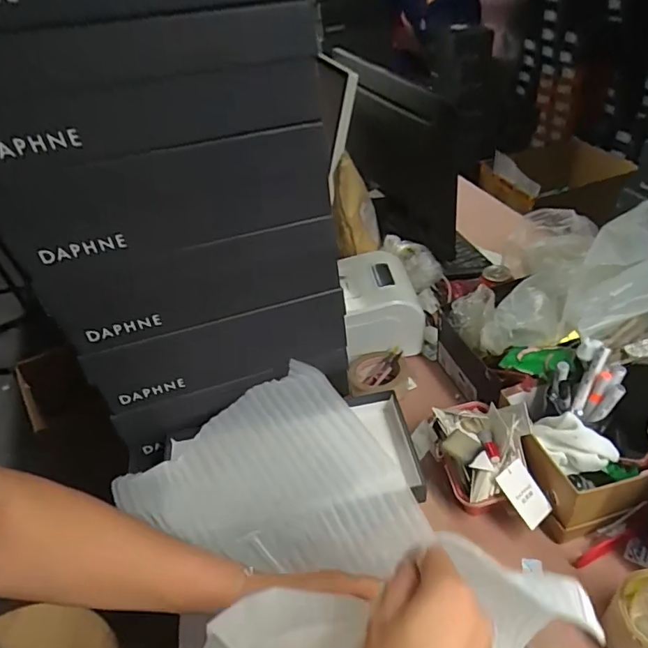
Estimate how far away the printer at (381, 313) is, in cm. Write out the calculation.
Edges: (377, 250), (387, 350)
Actual size ~ 18.3 cm
Size in pixels = sqrt((387 - 377)**2 + (350 - 250)**2) = 100 px
Focal length ~ 510 px
Distance = focal length * actual size / size in pixels = 510 * 18.3 / 100 = 93.3 cm
